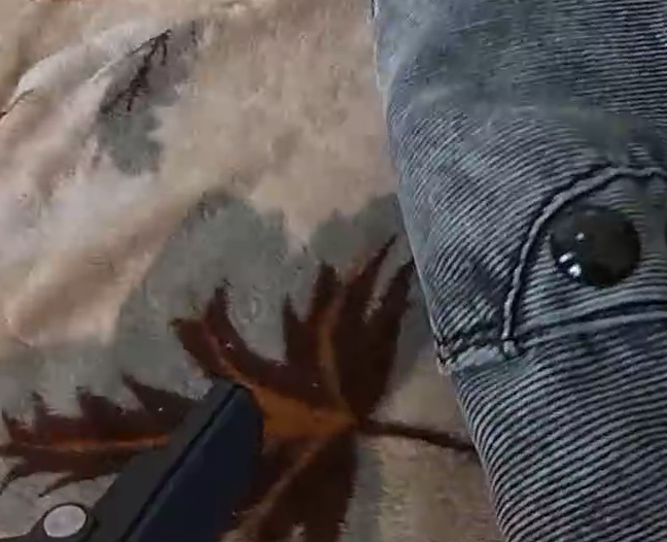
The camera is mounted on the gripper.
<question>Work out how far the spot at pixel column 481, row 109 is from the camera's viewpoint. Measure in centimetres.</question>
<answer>approx. 11.2cm</answer>
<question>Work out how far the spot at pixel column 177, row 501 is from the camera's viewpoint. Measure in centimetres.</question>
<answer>approx. 8.9cm</answer>
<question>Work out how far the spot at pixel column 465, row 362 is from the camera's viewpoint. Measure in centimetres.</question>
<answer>approx. 10.2cm</answer>
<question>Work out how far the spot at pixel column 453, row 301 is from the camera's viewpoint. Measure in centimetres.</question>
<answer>approx. 10.4cm</answer>
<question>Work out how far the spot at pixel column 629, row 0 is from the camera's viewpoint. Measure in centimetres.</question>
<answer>approx. 11.1cm</answer>
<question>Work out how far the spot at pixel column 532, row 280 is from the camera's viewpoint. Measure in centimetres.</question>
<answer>approx. 9.5cm</answer>
